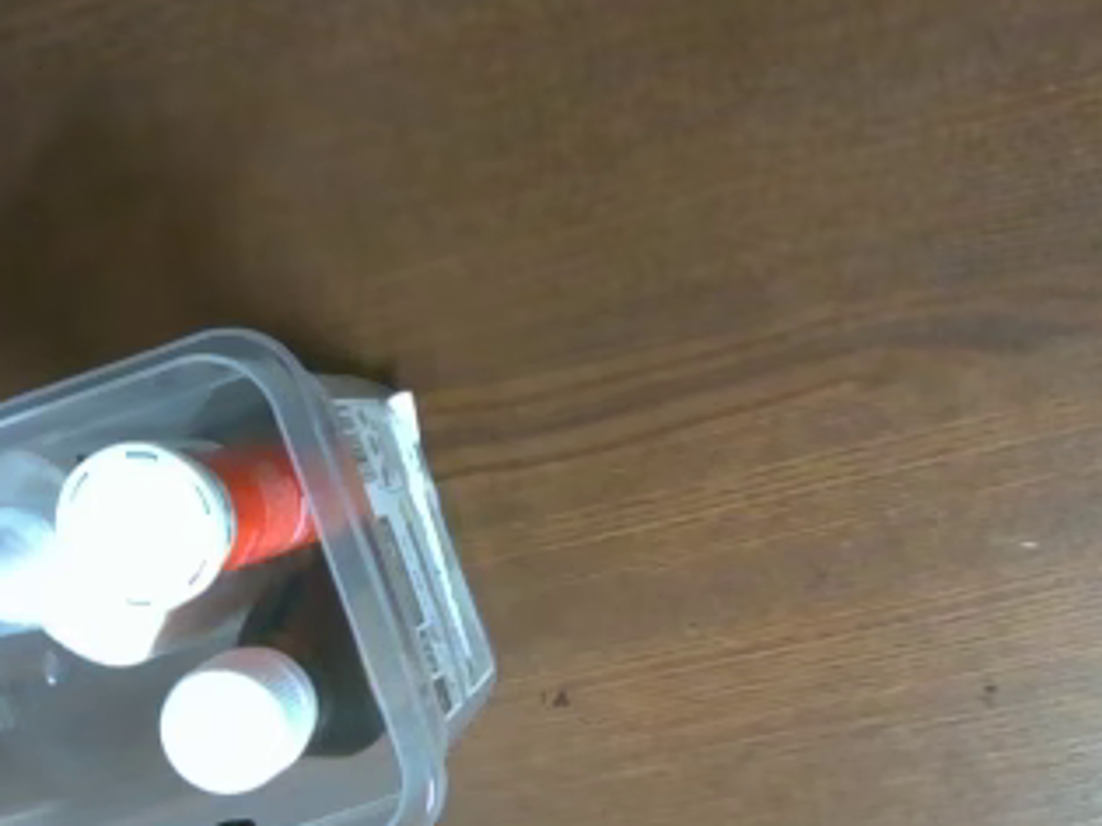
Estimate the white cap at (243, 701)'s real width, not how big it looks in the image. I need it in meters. I'd say 0.035 m.
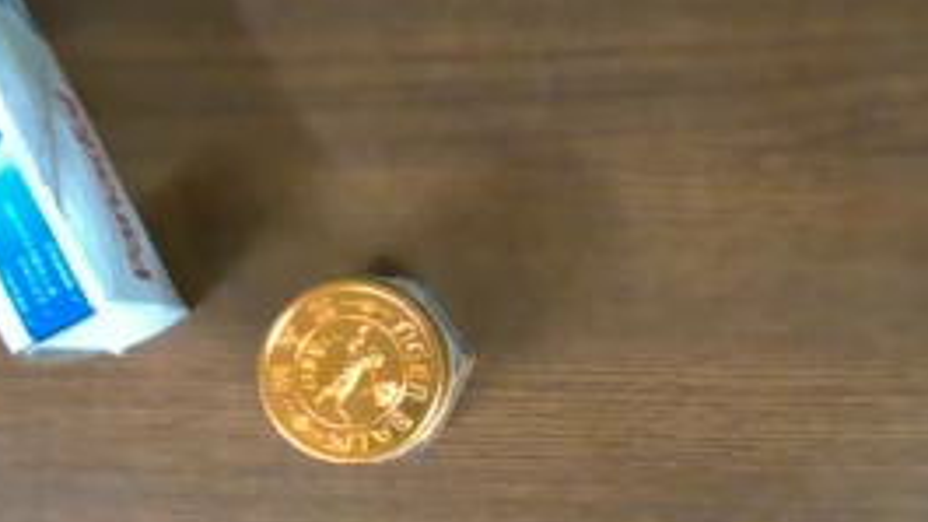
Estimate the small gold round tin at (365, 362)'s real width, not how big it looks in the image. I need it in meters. I'd say 0.043 m.
